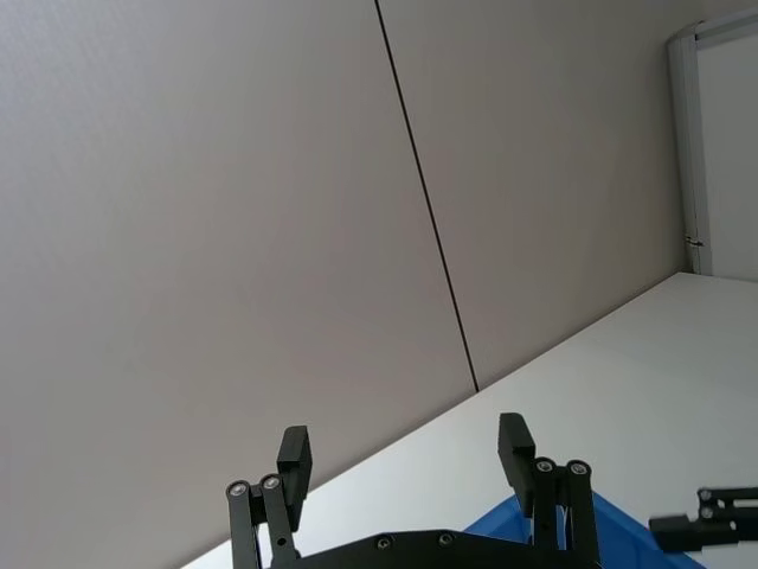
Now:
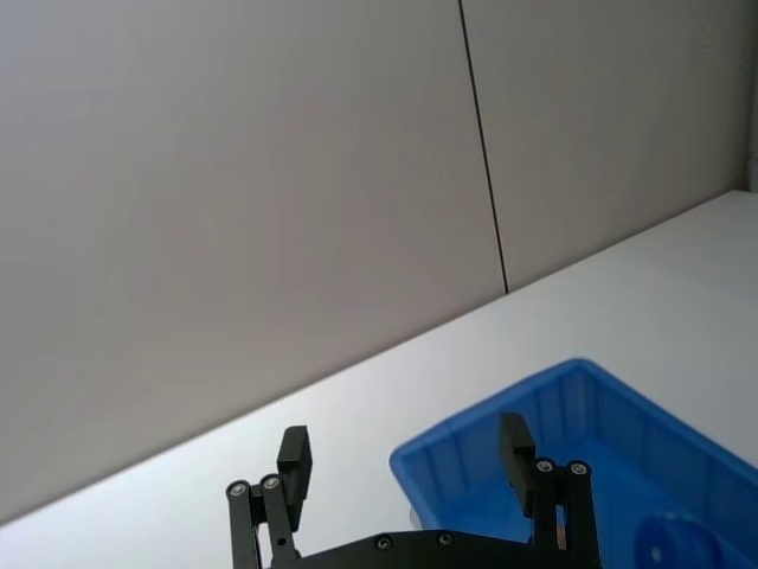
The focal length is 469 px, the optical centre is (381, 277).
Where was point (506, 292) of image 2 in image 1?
[476, 390]
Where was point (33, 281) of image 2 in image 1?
out of view
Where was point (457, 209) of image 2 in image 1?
[420, 312]
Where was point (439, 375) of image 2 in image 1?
[414, 491]
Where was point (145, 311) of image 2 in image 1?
[89, 448]
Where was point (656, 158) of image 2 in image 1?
[604, 248]
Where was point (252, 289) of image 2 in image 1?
[210, 413]
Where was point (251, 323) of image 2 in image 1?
[209, 449]
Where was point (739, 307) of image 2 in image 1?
[704, 396]
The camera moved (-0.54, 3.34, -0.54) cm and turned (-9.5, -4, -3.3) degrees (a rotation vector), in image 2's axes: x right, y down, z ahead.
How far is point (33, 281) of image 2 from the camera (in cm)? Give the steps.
Same point in image 1: out of view, so can't triangulate
Estimated depth ≈ 40.2 cm
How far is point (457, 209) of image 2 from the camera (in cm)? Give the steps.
Same point in image 1: (420, 312)
Lens distortion: small
Without the rotation = (420, 312) rotated by (9.5, 4, 3.3) degrees = (453, 237)
Shift in y = 237 - 209 = 28 px
Pixels from centre = 237 - 277 = -40 px
Depth = (focal length · move down - pixels from centre · move ahead) / shift = (469 · 3.34 - (-40) · (-0.54)) / 28 = (1566.46 - 21.6) / 28 = 1544.86 / 28 = 55.2 cm
